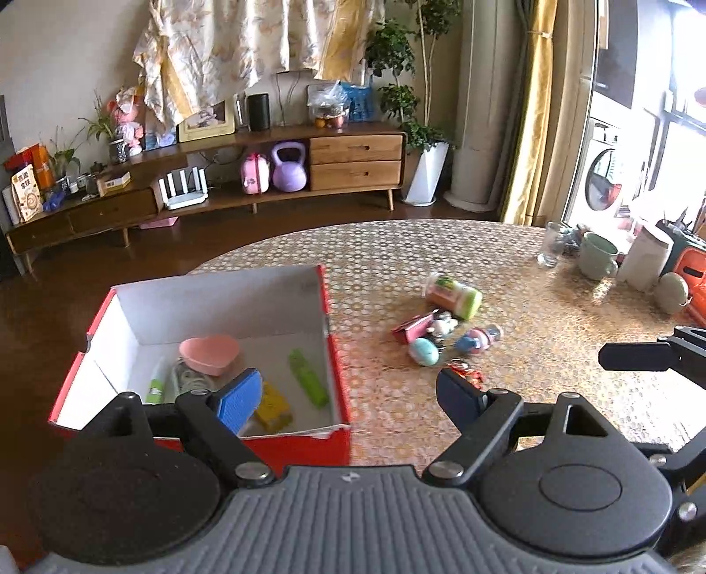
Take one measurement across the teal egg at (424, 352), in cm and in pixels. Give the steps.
Physical size ≈ 3.9 cm
Opposite edges: (413, 341), (436, 364)
Apparent size = √((436 - 413)² + (364 - 341)²) = 33 px
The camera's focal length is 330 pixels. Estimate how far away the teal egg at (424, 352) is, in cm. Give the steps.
Distance from the camera = focal length · physical size / apparent size = 330 · 3.9 / 33 = 39.0 cm
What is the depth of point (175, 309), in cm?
37.9
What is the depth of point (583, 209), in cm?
169.2
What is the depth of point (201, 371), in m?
0.354
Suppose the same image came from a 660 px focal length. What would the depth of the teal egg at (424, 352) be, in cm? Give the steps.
Distance from the camera = focal length · physical size / apparent size = 660 · 3.9 / 33 = 78.0 cm
